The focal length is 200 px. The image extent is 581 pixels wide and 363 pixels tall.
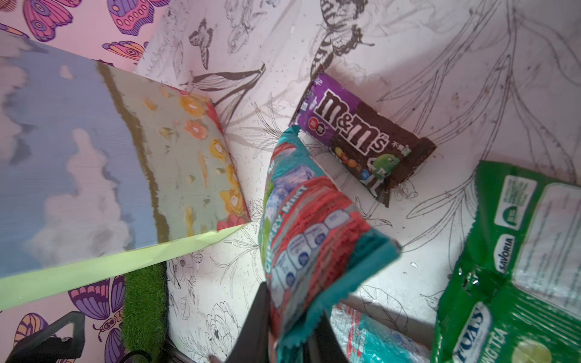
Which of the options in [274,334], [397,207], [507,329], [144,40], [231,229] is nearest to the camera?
[274,334]

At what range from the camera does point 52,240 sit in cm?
14.5

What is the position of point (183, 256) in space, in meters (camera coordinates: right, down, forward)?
(-0.216, 0.155, 0.434)

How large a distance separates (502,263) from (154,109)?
32.9 cm

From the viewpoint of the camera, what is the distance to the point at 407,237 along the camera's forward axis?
0.559ft

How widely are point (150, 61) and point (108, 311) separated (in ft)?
2.26

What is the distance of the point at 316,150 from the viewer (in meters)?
0.22

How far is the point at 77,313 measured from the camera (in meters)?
0.26

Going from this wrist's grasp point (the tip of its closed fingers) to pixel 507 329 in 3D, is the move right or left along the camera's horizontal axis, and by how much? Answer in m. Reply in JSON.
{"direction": "right", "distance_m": 0.121}

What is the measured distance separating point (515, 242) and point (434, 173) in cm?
5.8

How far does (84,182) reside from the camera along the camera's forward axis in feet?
0.53

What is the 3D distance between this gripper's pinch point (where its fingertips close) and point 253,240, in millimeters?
206

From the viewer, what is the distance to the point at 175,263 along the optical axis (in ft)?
1.51

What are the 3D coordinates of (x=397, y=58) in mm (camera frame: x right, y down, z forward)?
(94, -93, 171)

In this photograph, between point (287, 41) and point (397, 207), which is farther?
point (287, 41)

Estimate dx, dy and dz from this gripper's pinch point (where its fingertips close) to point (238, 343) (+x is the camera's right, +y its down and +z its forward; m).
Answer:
(-0.014, -0.007, -0.037)

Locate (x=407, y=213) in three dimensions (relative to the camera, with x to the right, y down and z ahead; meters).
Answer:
(0.102, 0.027, 0.170)

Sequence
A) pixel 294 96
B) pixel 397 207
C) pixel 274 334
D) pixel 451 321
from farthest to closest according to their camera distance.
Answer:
pixel 294 96 > pixel 397 207 > pixel 451 321 > pixel 274 334

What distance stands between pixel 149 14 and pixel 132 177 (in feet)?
1.68

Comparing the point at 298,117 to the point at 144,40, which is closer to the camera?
the point at 298,117

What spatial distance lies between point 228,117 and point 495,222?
1.029 ft

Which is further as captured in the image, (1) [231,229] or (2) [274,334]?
(1) [231,229]

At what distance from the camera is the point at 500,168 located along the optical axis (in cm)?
12.8

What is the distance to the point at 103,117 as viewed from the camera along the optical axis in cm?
18.7

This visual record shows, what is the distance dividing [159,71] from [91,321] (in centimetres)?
68.1

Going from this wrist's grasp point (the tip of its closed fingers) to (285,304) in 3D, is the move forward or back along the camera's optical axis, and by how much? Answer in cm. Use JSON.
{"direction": "back", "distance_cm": 2.6}

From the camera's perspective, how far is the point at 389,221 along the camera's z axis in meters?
0.18
